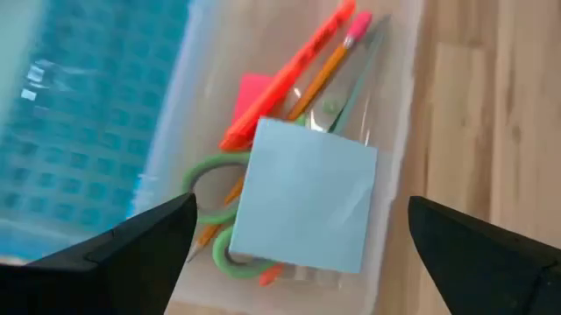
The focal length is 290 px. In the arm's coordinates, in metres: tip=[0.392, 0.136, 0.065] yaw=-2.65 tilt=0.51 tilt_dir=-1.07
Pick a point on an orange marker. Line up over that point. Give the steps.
Orange marker: pixel (238, 136)
Spot straight below the gripper: (301, 208)
Error right in the image ≈ -0.035 m
Error up in the image ≈ 0.041 m
Image right, in the arm's axes = (cos(yaw), sin(yaw)) = (cos(-2.65), sin(-2.65)) = (-0.882, -0.472)
Image up, in the arm's axes = (-sin(yaw), cos(yaw)) = (0.472, -0.882)
Move = error right × image right + error up × image up = -0.035 × (-0.882, -0.472) + 0.041 × (0.472, -0.882) = (0.050, -0.020) m
New position = tip + move = (0.392, 0.136) + (0.050, -0.020) = (0.442, 0.116) m
Distance to move = √(0.050² + (-0.020)²) = 0.054 m
Already lined up (within 0.02 m)? 0.054 ≥ 0.02, so no
